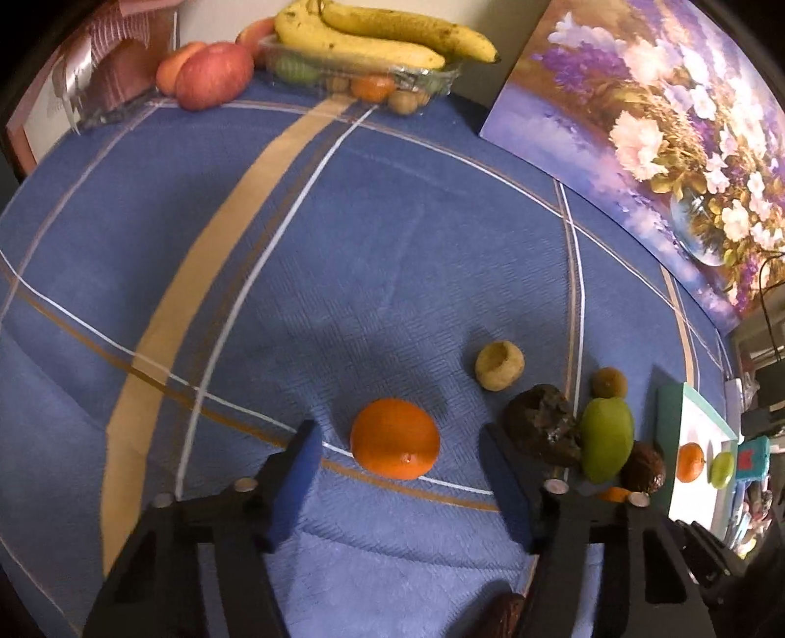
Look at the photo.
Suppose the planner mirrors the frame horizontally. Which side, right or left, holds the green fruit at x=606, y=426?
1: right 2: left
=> 2
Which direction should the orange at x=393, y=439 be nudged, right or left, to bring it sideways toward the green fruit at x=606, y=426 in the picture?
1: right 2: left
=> 1
